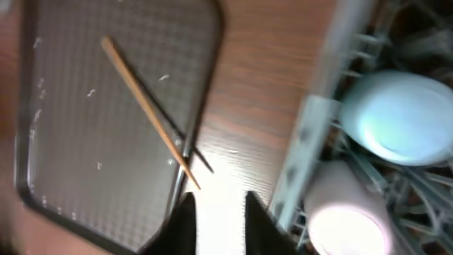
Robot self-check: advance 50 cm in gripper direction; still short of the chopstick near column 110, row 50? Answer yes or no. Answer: No.
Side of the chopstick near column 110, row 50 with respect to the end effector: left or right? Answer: Left.
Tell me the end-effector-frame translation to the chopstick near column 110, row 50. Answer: Left by 15.8 cm, then up by 3.5 cm, then forward by 25.7 cm.
